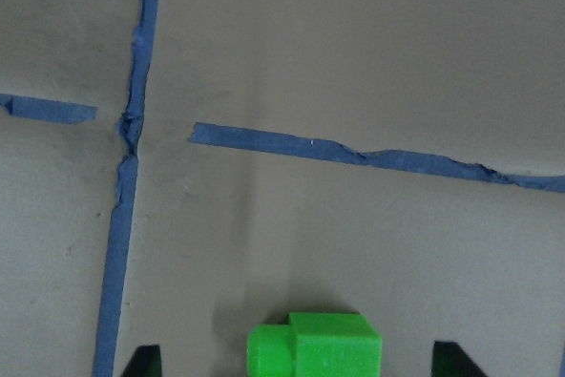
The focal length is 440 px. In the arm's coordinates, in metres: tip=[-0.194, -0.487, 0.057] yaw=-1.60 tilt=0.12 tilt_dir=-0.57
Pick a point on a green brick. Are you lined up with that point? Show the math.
Green brick: pixel (313, 366)
Spot straight below the gripper: (277, 307)
Error right in the picture ≈ 0.011 m
Error up in the picture ≈ -0.017 m
Picture right, in the arm's axes = (cos(yaw), sin(yaw)) = (cos(-1.60), sin(-1.60)) = (-0.029, -1.000)
Picture up, in the arm's axes = (-sin(yaw), cos(yaw)) = (1.000, -0.029)
Move = error right × picture right + error up × picture up = 0.011 × (-0.029, -1.000) + (-0.017) × (1.000, -0.029) = (-0.017, -0.011) m
New position = tip + move = (-0.194, -0.487) + (-0.017, -0.011) = (-0.211, -0.498) m
Length of the move = √((-0.017)² + (-0.011)²) = 0.02025 m
Lined up (within 0.02 m)? 0.02025 ≥ 0.02, so no
